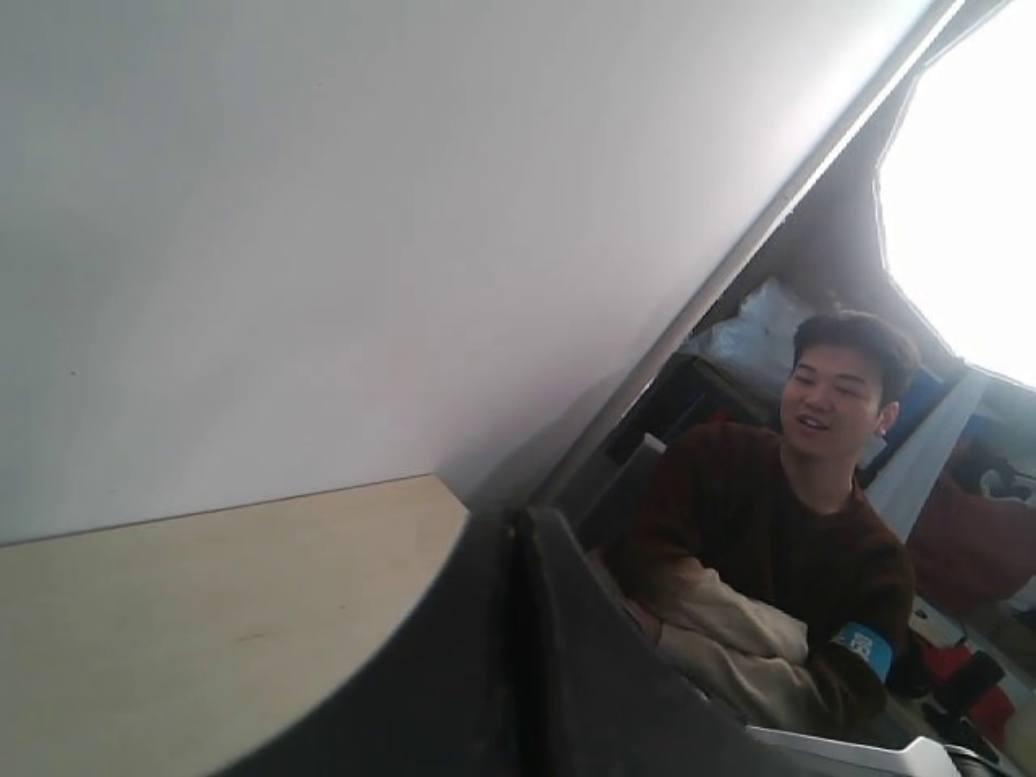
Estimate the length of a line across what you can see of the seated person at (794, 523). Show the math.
True span ≈ 42.1 cm
Opposite edges: (633, 523), (884, 523)
Span in pixels = 884 − 633 = 251 px
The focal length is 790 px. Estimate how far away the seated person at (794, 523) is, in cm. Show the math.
Depth = focal length × true span ÷ span in pixels = 790 × 42.1 ÷ 251 = 132.5 cm
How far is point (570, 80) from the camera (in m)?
0.747
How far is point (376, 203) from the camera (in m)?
0.656
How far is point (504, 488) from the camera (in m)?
1.420
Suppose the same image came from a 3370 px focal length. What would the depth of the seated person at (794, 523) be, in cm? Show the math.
Depth = focal length × true span ÷ span in pixels = 3370 × 42.1 ÷ 251 = 565.2 cm
